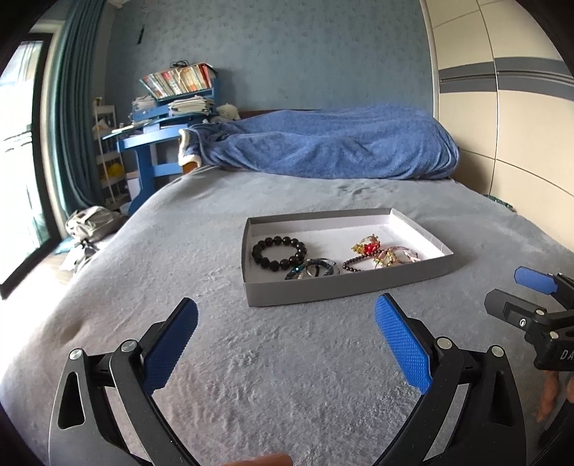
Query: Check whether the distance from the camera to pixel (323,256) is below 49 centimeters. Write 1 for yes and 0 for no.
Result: 1
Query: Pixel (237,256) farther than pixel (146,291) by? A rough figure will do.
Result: The depth gap between pixel (146,291) and the farther pixel (237,256) is 9 centimeters.
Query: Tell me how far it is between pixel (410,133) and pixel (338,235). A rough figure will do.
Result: As the crow flies, pixel (410,133) to pixel (338,235) is 86 centimeters.
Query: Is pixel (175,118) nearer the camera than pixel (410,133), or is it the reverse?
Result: Checking pixel (175,118) against pixel (410,133), the one with less depth is pixel (410,133).
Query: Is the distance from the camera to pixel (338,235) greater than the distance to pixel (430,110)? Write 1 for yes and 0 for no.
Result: 0
